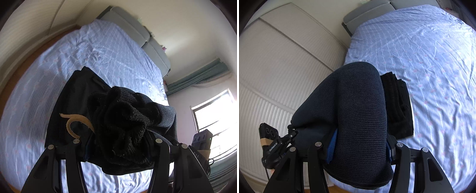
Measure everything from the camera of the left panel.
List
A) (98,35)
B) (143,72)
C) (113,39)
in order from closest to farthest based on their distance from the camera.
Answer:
(98,35), (113,39), (143,72)

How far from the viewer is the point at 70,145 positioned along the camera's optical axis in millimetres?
67

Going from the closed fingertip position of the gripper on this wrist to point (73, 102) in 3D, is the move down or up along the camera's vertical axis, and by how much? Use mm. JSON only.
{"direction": "up", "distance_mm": 28}

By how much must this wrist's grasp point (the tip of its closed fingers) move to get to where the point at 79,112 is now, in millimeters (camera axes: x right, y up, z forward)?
(-130, -5, 158)

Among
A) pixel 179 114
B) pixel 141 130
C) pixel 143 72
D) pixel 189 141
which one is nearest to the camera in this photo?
pixel 141 130

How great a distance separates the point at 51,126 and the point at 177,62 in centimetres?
268.9

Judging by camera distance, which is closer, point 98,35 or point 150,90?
point 98,35

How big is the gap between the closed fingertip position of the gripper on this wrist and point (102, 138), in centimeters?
4.7

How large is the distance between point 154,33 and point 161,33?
173 millimetres

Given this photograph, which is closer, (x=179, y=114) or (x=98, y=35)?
(x=98, y=35)

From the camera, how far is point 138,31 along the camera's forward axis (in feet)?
4.122

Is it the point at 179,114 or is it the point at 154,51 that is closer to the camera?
the point at 154,51

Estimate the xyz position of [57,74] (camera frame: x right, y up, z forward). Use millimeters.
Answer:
(-286, 125, 348)

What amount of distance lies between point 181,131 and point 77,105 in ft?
7.259

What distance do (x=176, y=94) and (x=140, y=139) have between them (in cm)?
263.7

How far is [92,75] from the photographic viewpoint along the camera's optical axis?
352mm

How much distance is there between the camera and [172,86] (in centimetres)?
225.1

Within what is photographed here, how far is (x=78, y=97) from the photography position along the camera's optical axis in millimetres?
302

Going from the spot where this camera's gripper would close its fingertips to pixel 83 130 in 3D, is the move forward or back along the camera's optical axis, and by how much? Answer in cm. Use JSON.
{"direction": "forward", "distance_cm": 14.3}

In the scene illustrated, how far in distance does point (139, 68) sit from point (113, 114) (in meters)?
1.079

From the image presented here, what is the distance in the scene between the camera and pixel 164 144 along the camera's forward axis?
69 millimetres

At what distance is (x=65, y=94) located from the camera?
0.931 feet

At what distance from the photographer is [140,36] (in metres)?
1.329

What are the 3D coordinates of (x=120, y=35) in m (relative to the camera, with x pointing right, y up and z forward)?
(0.035, 0.912, 1.038)

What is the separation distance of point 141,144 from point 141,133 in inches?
0.53

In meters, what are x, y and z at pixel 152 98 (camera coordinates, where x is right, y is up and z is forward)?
(0.406, 0.030, 0.994)

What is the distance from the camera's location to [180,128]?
1.695m
